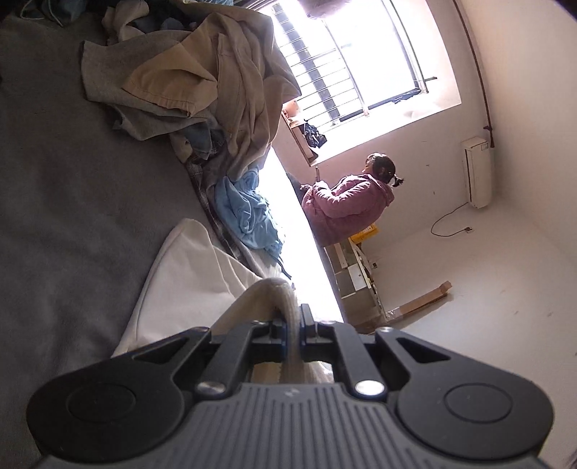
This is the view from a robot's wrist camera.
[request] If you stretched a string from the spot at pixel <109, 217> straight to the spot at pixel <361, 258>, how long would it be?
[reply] They're about 2.39 m apart.
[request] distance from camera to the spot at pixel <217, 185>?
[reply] The camera is 0.49 m from the spot at pixel <217, 185>.
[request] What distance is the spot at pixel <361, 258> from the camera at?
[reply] Approximately 2.46 m.
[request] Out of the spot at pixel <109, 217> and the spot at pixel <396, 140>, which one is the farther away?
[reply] The spot at pixel <396, 140>, by depth.
